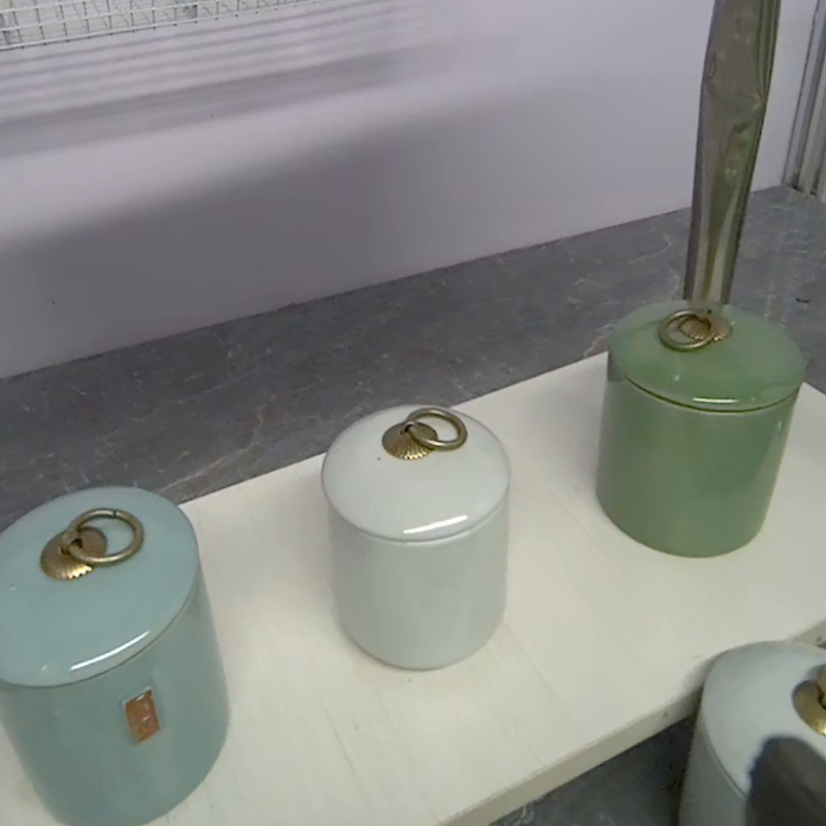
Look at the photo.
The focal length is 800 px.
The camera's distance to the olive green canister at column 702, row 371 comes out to 13.2 in.
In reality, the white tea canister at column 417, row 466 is 2.7 in wide.
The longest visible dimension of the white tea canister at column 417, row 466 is 3.9 in.
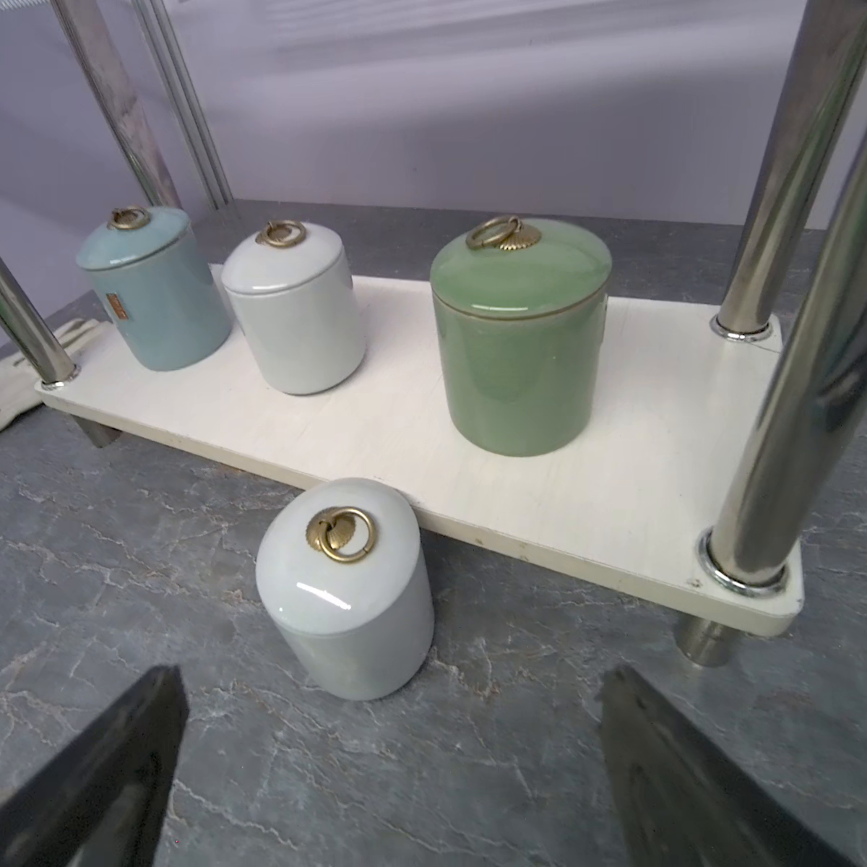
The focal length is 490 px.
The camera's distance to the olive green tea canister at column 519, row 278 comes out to 8.0 in.
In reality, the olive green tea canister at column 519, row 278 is 2.9 in wide.
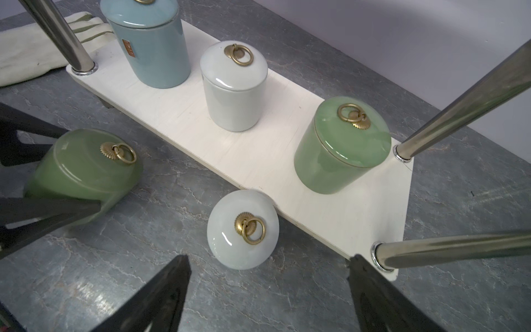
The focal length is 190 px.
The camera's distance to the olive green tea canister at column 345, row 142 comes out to 6.7 in.
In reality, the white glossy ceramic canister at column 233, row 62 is 2.7 in wide.
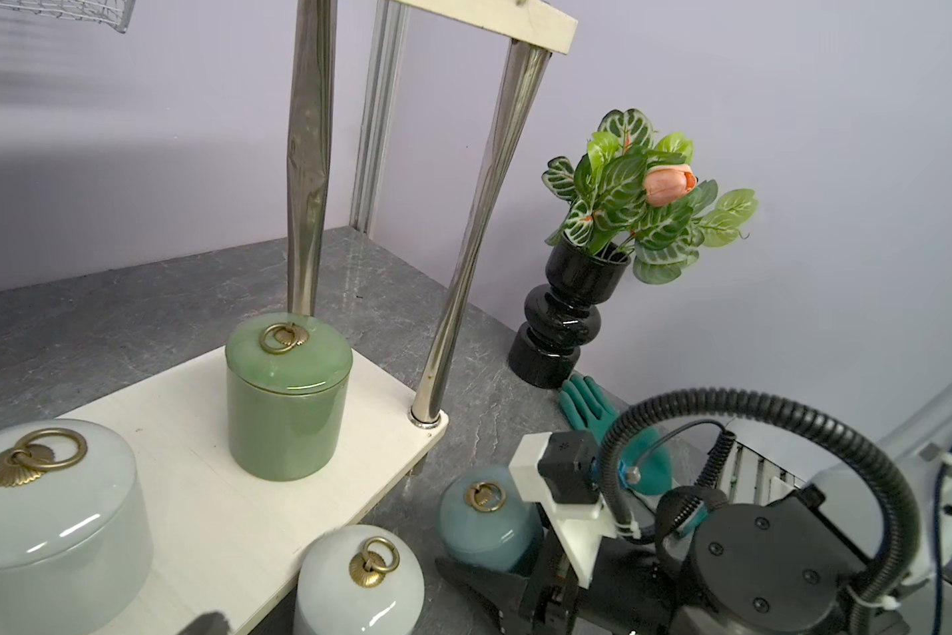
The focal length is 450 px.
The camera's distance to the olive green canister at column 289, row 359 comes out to 11.0 in.
